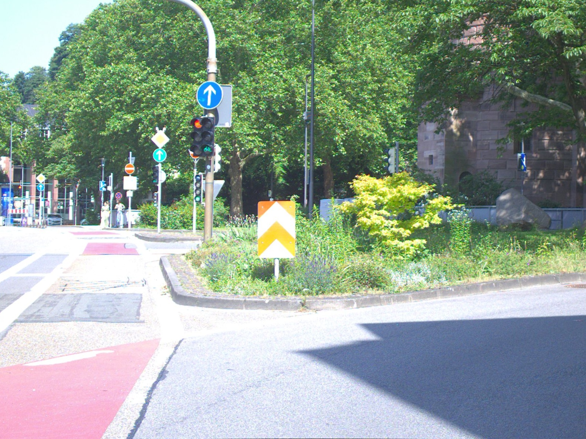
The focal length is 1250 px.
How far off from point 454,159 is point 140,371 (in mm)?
51274

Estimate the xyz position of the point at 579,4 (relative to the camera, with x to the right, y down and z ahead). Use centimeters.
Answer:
(458, -341, 1997)

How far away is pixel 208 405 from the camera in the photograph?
9.04 m

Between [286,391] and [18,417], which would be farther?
[286,391]

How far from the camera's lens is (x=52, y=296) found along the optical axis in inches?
725

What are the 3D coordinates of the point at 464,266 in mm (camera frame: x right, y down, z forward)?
(2572, 702, 18779)

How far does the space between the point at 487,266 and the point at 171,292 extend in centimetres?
489

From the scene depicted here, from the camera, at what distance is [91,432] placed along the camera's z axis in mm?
8052

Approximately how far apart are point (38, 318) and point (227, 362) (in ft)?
15.3

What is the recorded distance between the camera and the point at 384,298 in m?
16.4

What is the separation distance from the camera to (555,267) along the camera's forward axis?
19941 mm

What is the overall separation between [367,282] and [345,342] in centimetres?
456

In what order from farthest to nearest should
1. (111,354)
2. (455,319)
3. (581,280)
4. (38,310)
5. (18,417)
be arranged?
1. (581,280)
2. (38,310)
3. (455,319)
4. (111,354)
5. (18,417)

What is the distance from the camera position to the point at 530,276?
63.5 ft

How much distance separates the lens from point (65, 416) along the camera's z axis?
8672mm

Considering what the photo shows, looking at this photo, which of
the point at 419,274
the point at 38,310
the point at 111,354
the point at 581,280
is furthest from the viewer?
the point at 581,280

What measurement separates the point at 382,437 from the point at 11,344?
580cm

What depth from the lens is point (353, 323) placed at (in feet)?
47.3

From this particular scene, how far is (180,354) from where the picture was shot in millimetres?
11827

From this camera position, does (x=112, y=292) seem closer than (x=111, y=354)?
No

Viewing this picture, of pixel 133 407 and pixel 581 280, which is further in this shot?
pixel 581 280

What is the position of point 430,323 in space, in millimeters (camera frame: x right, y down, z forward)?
(1570, 1187, 14376)

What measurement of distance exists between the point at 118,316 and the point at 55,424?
6.92 m
